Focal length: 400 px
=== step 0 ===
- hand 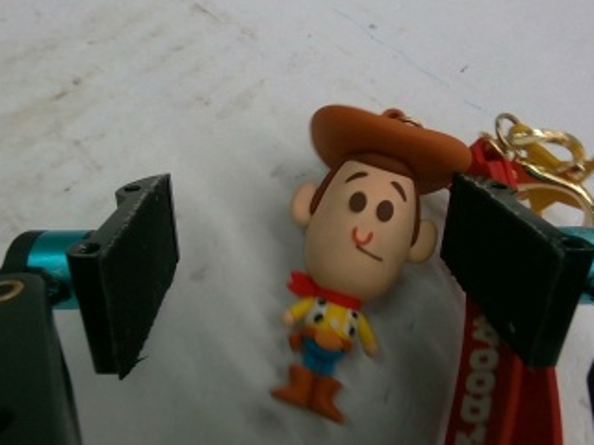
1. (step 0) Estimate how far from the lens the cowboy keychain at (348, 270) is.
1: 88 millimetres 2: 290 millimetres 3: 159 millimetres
1
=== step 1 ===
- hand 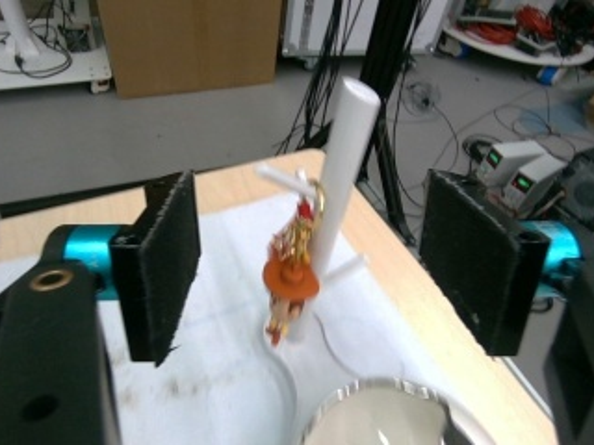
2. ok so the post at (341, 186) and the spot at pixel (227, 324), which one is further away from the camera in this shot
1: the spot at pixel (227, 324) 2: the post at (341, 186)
1
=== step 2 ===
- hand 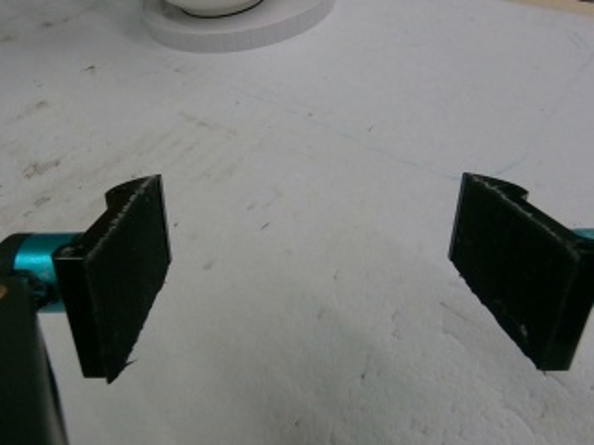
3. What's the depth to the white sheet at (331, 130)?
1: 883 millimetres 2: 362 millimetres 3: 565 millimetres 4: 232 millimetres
4
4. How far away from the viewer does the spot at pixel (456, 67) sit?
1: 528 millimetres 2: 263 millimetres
2
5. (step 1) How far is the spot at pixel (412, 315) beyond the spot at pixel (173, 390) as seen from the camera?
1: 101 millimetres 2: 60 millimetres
1
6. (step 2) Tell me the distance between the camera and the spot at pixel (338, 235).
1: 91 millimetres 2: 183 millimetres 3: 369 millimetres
2
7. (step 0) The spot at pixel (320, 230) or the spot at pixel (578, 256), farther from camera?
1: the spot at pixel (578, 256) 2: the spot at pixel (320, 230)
2
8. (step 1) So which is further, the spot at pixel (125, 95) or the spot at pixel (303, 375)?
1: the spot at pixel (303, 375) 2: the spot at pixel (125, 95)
2
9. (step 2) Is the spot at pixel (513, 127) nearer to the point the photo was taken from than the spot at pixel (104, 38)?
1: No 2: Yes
2
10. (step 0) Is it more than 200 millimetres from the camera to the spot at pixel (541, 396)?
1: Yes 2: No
2
